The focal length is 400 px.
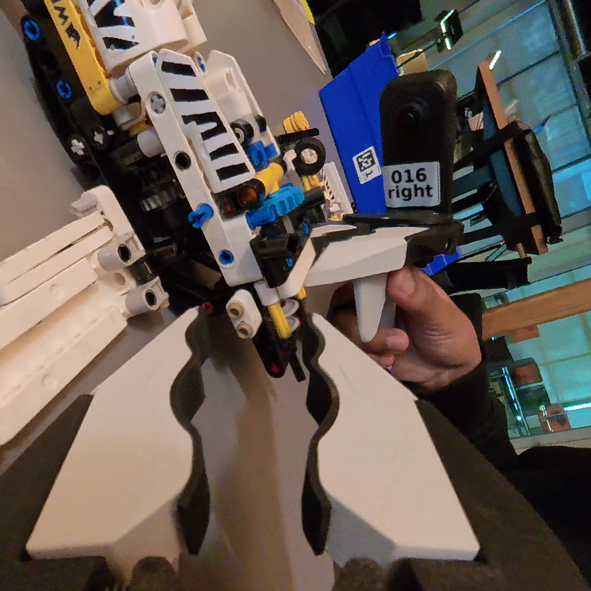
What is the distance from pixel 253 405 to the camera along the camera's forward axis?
0.189 meters

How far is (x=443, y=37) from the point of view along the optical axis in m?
3.809

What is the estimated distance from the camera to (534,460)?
1.245 feet

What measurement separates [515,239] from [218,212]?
194.9cm

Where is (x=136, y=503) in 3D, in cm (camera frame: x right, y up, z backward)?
(-2.7, -3.6, -6.2)

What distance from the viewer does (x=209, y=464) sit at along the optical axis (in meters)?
0.146

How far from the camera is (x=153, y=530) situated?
0.059 meters

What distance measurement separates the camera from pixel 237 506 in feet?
0.493

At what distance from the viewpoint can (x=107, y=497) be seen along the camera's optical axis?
0.063 metres

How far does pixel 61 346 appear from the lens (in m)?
0.103

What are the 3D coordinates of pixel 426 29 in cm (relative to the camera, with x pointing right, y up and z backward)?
(153.6, 312.7, -560.9)

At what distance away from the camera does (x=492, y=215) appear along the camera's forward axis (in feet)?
7.907

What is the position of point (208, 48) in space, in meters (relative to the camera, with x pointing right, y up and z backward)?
(-0.063, 0.165, -0.302)

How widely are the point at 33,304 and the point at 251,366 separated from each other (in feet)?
0.381
